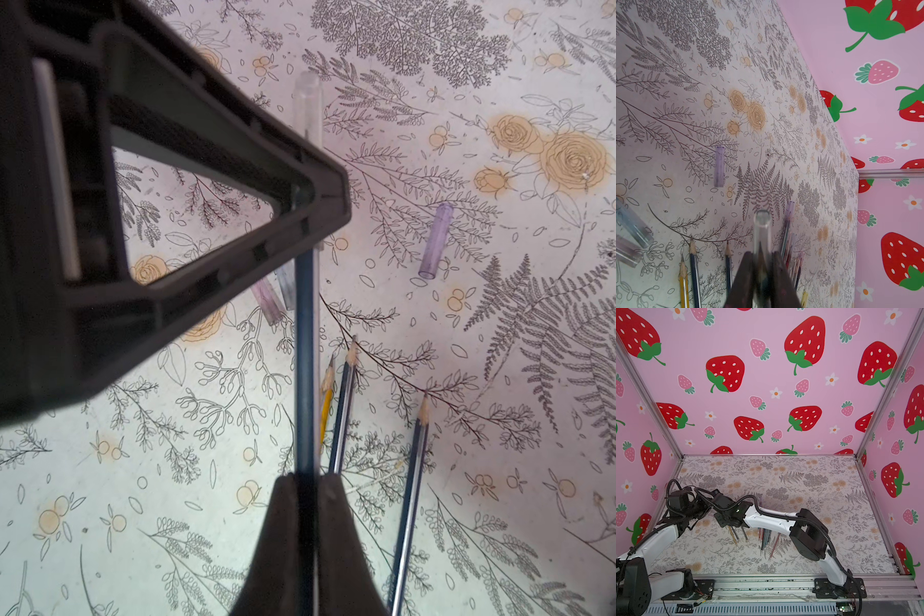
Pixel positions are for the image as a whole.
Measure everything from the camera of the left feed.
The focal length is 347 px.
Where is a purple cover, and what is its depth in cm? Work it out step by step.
Pixel: (436, 241)
Opposite edges: (425, 279), (447, 203)
Apparent span = √((447 − 425)² + (279 − 203)²) = 79 px
Actual span ≈ 4.9 cm
Depth = focal length × actual span ÷ apparent span = 347 × 4.9 ÷ 79 = 21.5 cm
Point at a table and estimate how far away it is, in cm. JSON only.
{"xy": [565, 330], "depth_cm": 20.3}
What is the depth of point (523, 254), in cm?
21.7
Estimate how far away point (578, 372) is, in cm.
19.7
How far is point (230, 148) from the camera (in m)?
0.089
